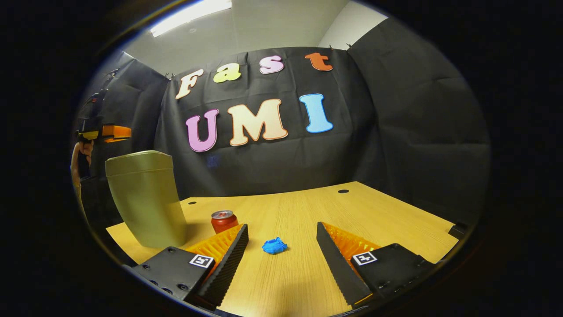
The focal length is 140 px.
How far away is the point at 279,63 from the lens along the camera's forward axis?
0.812 meters

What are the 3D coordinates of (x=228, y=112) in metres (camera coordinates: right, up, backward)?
(-0.307, 0.423, -0.795)

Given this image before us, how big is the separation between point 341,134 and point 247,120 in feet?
1.768

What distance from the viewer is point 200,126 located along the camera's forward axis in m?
0.823

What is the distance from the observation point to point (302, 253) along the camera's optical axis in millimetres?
247

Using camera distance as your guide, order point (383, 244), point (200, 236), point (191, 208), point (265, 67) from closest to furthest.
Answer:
1. point (383, 244)
2. point (200, 236)
3. point (191, 208)
4. point (265, 67)

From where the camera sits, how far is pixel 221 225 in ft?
0.792

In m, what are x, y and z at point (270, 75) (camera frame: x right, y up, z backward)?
(-0.056, 0.772, -0.804)

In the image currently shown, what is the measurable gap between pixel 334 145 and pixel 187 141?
943 millimetres

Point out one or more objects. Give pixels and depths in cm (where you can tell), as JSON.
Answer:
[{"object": "red pop can", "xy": [223, 220], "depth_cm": 24.7}, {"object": "blue crumpled paper", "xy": [275, 246], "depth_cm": 23.8}, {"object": "green bin", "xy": [145, 197]}, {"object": "wooden table", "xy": [352, 215], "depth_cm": 36.9}]

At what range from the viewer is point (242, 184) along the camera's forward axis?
822 millimetres

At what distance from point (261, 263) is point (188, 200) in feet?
2.674

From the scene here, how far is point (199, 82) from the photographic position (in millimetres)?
828

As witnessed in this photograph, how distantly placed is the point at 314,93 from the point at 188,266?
38.94 inches

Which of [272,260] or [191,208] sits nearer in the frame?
[272,260]

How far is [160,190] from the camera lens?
0.241 metres

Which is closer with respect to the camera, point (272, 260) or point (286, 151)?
point (272, 260)

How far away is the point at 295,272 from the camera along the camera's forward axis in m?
0.186
